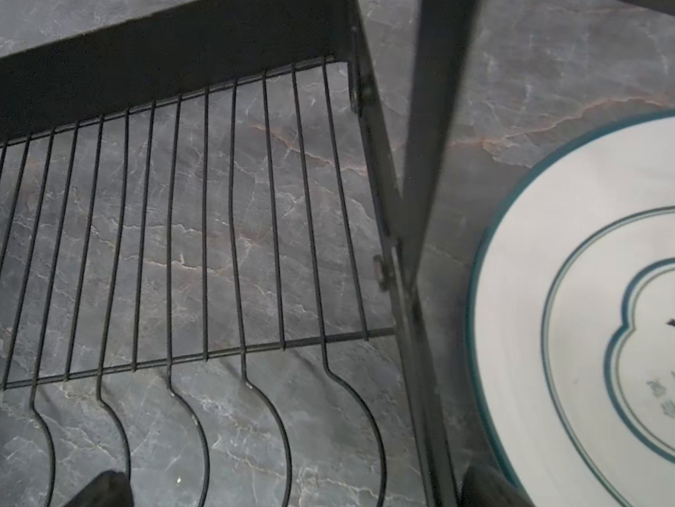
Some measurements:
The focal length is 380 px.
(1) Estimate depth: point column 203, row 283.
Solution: About 197 mm.
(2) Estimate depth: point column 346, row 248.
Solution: About 197 mm.
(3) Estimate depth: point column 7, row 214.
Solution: About 235 mm.
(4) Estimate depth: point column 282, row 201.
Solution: About 211 mm.
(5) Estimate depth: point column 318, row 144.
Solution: About 224 mm.
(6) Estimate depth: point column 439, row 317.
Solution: About 182 mm.
